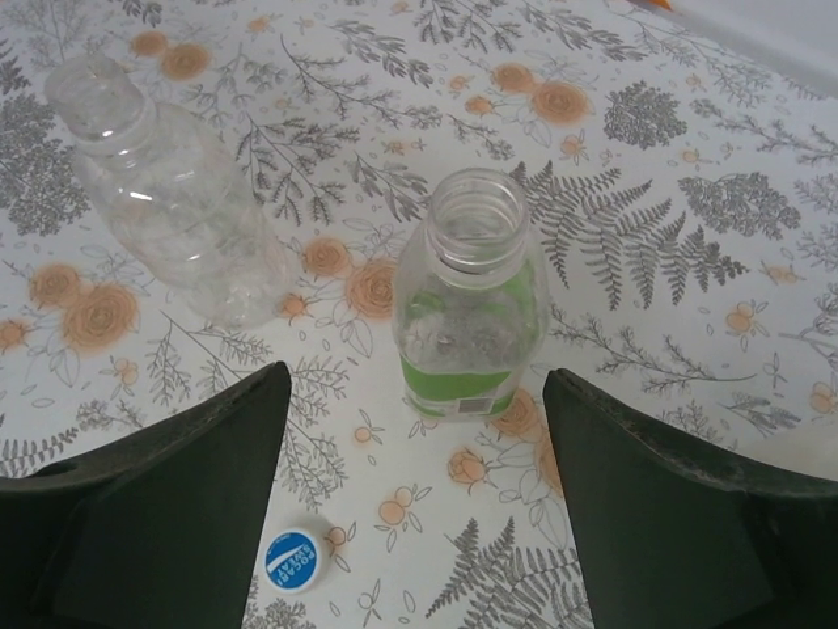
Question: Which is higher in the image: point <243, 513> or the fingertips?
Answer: the fingertips

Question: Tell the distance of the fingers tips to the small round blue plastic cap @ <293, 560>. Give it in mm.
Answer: 146

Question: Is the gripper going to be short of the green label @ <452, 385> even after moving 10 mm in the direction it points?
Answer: yes

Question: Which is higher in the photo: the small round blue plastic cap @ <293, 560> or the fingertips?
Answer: the fingertips

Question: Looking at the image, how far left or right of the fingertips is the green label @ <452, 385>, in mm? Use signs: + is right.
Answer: 14

